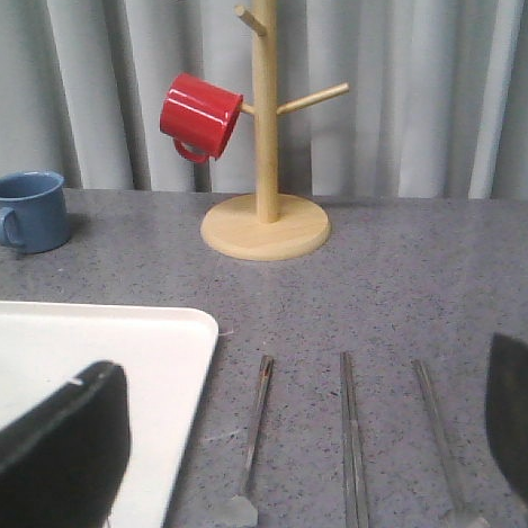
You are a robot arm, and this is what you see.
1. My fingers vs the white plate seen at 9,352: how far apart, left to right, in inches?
left 9.5 in
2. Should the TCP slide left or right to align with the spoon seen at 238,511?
left
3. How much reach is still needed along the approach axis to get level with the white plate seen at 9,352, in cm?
29.4 cm
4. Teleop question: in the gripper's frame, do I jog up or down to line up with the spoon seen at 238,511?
down
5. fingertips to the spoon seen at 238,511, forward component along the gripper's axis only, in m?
0.155 m
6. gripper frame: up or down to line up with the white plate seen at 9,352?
down
